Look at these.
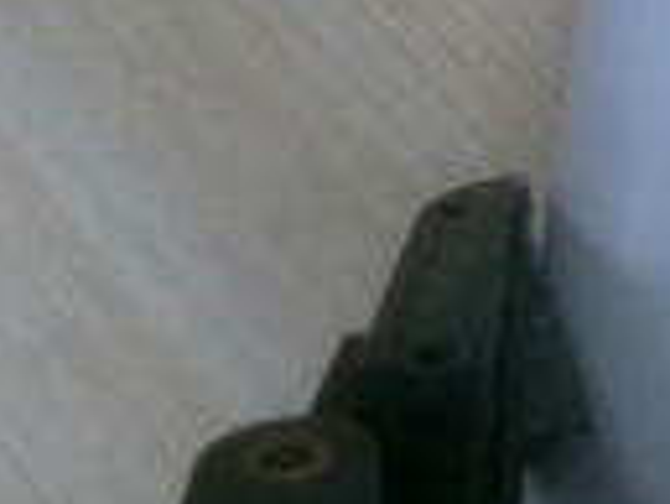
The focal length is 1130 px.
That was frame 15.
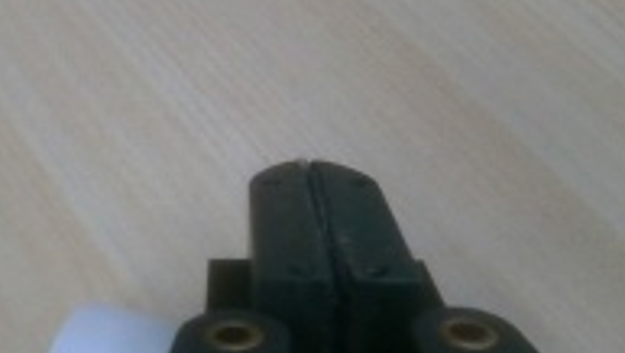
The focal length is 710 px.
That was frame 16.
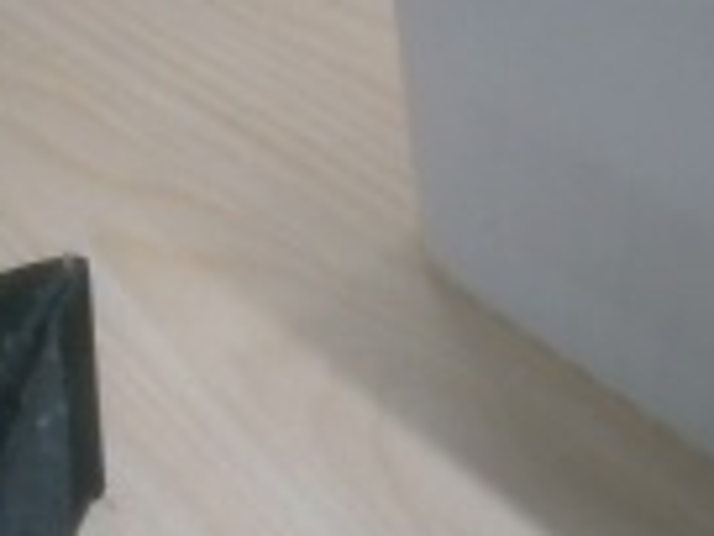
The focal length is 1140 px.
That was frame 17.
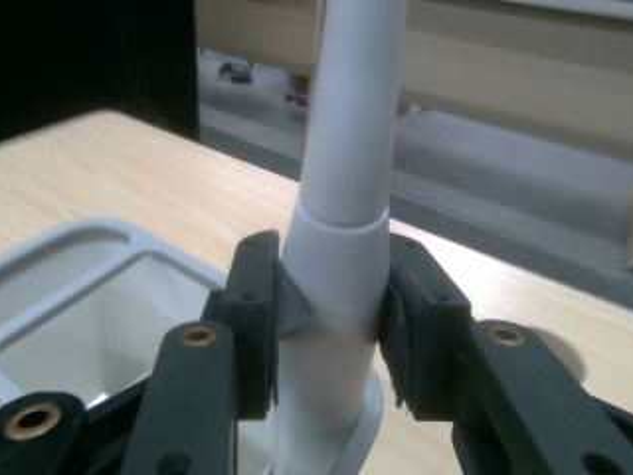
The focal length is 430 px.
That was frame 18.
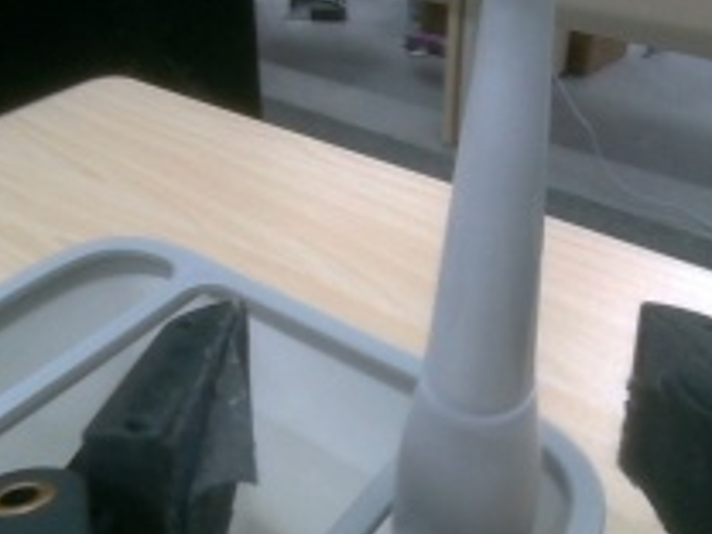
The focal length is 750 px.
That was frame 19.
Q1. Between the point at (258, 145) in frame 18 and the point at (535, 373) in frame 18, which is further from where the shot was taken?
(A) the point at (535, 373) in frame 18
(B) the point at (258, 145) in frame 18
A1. B

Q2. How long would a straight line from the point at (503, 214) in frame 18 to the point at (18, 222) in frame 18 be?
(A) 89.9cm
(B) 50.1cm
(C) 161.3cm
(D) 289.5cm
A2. C

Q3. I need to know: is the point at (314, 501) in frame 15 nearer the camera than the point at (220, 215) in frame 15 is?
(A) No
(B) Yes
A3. B

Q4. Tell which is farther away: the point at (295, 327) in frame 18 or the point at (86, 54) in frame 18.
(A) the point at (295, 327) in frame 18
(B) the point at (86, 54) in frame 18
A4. B

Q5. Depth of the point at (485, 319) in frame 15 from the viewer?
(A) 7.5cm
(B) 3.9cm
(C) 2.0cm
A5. A

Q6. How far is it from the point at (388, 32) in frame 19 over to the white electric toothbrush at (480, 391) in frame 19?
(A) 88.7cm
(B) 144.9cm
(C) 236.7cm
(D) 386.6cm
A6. C

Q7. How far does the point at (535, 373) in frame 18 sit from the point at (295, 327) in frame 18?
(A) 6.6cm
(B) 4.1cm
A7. B

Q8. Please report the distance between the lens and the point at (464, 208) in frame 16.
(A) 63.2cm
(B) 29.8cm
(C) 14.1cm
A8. C

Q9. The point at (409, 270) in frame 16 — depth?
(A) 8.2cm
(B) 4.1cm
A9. A

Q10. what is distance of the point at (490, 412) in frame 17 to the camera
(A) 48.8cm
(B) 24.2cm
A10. B

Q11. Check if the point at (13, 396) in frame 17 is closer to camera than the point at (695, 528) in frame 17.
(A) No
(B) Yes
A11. B

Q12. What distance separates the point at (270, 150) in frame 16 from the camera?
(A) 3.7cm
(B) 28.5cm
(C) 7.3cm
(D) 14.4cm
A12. D

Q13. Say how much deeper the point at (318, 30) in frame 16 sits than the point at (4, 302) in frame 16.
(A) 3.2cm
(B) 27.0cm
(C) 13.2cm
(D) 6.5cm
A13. A

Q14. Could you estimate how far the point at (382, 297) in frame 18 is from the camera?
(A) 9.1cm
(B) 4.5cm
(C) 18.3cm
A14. A

